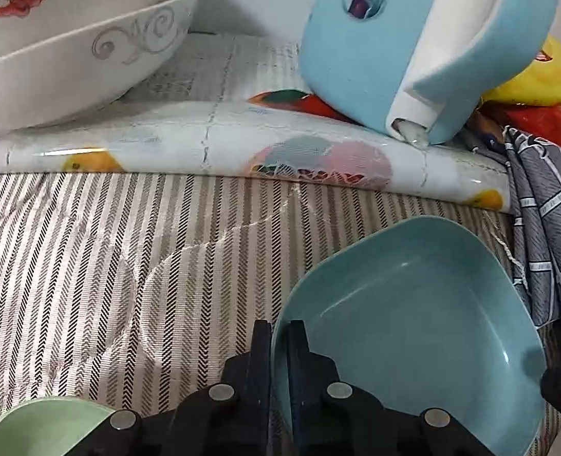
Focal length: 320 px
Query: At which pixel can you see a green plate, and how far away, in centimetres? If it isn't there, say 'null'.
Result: 40,452, 7.7 centimeters
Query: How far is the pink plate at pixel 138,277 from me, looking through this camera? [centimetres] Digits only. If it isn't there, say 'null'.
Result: null
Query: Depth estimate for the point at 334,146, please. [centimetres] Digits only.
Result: 16.0
